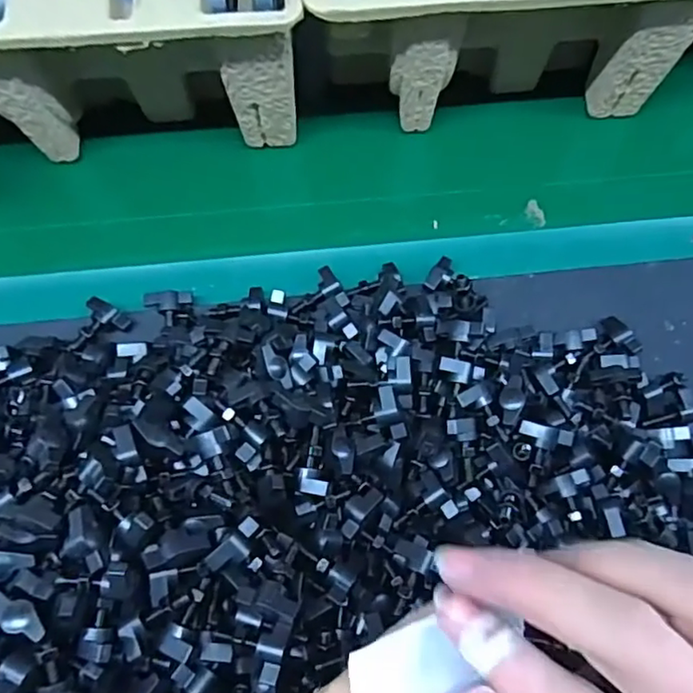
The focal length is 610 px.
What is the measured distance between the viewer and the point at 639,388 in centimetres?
32.6

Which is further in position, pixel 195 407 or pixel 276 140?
pixel 276 140

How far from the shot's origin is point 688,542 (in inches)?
11.12

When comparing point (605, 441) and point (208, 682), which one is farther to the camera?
point (605, 441)

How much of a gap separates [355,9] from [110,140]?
0.634ft

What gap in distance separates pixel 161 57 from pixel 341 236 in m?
0.161

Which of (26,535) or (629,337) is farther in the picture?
(629,337)

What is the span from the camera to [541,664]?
5.88 inches

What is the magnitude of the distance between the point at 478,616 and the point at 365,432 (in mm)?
144

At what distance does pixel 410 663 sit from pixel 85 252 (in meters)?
0.360

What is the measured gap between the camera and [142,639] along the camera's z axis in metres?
0.242

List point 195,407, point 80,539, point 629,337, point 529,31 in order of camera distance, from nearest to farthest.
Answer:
point 80,539 → point 195,407 → point 629,337 → point 529,31

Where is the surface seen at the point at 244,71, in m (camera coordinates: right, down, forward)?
(-0.054, -0.147, 0.342)

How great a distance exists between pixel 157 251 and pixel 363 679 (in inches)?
13.78

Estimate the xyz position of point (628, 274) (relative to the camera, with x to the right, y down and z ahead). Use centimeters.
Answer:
(16.7, -4.1, 35.9)

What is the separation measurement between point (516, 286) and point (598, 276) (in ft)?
0.162

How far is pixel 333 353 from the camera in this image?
327 mm

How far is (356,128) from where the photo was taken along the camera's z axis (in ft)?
1.412

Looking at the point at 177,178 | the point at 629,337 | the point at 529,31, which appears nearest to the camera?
the point at 629,337

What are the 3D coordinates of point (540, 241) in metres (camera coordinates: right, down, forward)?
(0.118, -0.062, 0.369)

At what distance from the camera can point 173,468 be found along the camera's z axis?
0.933 ft

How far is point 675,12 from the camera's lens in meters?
0.326

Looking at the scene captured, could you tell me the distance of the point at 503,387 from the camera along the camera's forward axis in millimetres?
299
